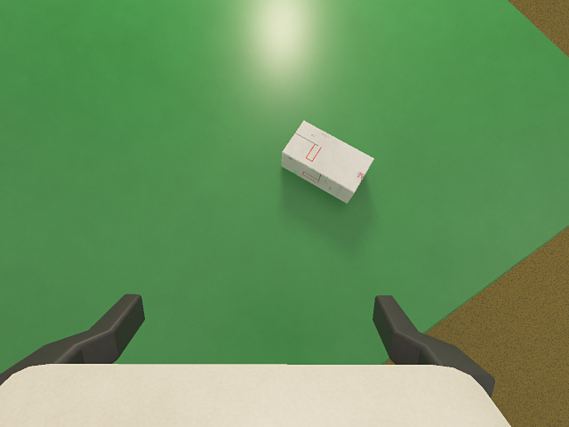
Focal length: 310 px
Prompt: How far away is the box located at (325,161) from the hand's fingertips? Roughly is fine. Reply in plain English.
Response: I'd put it at 8 inches.

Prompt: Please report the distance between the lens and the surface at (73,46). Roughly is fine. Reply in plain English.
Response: Maybe 15 inches.

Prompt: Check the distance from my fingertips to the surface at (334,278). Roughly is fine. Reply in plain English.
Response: 7 inches in a straight line.

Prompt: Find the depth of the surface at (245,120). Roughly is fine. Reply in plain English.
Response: About 14 inches from the camera.

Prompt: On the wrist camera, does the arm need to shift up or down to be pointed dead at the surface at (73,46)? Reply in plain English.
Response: That's a move up.

